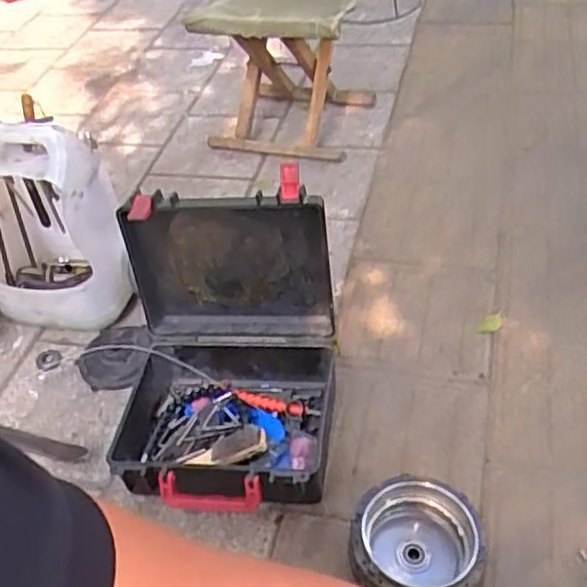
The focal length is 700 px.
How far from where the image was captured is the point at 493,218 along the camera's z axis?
1.260 m

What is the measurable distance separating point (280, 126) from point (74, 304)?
0.711m

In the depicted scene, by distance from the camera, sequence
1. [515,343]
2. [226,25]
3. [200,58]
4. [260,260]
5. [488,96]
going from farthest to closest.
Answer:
1. [200,58]
2. [488,96]
3. [226,25]
4. [515,343]
5. [260,260]

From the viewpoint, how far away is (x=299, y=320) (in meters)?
0.991

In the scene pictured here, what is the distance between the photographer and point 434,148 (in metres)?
1.432

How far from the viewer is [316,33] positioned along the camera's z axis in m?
1.314

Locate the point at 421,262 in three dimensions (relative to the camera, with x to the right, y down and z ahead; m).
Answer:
(0.220, -0.053, 1.202)

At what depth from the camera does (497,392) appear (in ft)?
3.309

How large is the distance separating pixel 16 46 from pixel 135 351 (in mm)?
1279

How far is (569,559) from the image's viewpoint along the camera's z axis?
80.6cm

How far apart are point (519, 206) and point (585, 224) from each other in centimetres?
11.7

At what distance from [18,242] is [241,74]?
85.3 cm

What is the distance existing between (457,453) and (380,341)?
0.230 meters

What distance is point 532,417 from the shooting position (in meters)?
0.968

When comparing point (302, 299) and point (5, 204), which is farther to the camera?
point (5, 204)

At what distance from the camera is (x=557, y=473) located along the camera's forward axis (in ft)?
2.945

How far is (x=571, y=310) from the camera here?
3.578 ft

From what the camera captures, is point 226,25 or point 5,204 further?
point 226,25

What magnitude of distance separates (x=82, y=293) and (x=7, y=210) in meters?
0.188

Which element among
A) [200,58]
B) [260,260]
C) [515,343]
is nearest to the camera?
[260,260]

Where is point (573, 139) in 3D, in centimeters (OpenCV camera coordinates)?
(57.1, -31.4, 143.1)

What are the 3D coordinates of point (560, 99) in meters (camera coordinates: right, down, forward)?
(0.595, -0.432, 1.565)
